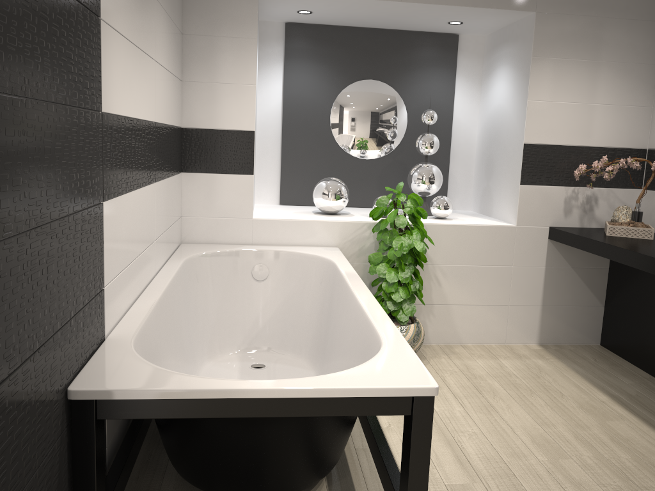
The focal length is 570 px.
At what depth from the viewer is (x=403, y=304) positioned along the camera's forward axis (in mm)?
3447

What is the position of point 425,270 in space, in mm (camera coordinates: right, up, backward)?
(665, -297, -3840)

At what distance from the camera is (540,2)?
3.66 metres

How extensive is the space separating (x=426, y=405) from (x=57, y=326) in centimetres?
101

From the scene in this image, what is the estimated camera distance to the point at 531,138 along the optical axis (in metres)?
3.79

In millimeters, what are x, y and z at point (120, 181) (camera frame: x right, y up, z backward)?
(-735, 162, -2014)

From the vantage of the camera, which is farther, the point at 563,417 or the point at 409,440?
the point at 563,417

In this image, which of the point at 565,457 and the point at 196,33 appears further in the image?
the point at 196,33

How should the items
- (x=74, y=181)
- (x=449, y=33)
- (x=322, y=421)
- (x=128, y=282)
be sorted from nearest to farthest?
(x=74, y=181), (x=322, y=421), (x=128, y=282), (x=449, y=33)

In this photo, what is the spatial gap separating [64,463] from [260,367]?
193cm

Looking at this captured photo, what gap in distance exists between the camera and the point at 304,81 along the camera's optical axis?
4367 mm

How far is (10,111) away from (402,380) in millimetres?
1186

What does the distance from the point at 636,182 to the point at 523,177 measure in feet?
2.70

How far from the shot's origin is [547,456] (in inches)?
99.7

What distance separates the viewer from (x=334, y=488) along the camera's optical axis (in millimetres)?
2228

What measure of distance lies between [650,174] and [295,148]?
2525mm

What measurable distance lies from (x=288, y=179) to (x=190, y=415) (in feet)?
10.0

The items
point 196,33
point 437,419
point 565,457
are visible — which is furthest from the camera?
point 196,33

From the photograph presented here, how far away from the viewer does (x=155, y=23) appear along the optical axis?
2575 millimetres

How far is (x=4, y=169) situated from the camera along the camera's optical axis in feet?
3.61

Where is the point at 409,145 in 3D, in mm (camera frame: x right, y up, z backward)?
(652, 651, -4532)

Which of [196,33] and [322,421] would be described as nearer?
[322,421]

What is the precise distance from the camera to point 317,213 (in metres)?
4.04
